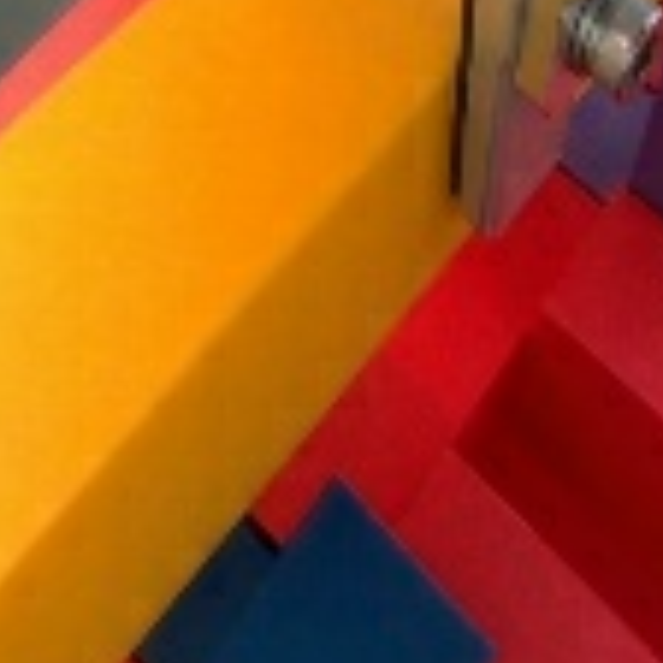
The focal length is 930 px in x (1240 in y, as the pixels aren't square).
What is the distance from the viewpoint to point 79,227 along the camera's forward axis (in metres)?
0.107

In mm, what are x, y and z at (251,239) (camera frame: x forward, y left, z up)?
(108, 9, 8)

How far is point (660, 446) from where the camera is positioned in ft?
0.677

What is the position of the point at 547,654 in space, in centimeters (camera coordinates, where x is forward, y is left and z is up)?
(18.3, -4.2, -4.7)

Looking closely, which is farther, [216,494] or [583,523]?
[583,523]

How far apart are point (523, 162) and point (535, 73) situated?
1.6 centimetres

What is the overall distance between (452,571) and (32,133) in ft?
0.369

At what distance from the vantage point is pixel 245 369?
11.1 centimetres

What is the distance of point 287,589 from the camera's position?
13.3 centimetres

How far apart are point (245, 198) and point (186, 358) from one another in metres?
0.017

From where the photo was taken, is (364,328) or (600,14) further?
(364,328)

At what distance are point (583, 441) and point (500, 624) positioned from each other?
5.7 centimetres

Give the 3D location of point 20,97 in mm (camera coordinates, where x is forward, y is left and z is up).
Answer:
(236, 80, 45)

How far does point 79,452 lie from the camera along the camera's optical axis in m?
0.096

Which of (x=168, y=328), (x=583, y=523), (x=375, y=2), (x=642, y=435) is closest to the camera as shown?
(x=168, y=328)

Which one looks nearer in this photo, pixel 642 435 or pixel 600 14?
pixel 600 14

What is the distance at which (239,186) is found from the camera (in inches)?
4.35

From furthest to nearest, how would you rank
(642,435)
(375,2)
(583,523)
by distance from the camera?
(583,523) > (642,435) > (375,2)

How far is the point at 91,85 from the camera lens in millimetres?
115

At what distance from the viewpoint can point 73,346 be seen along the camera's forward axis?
0.101 metres

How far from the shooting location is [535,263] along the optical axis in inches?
8.95

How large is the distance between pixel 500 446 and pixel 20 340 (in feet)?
0.537

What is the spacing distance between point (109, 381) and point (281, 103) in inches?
1.38
